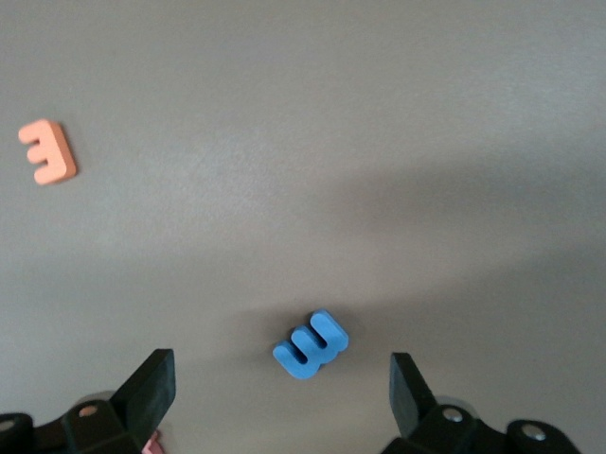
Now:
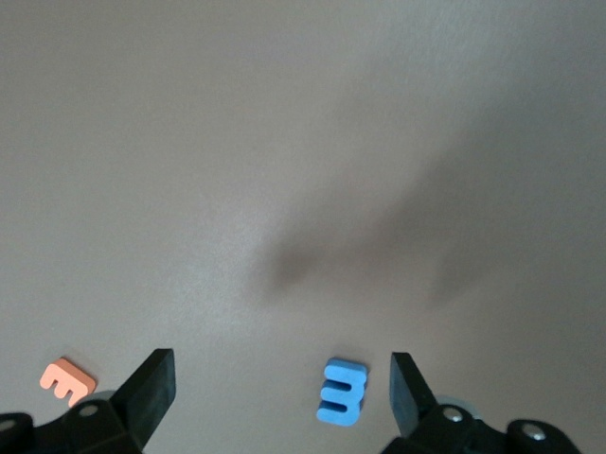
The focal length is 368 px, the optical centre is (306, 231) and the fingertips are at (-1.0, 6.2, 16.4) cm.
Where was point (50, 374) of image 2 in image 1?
[37, 129]
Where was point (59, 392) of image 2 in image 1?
[34, 155]
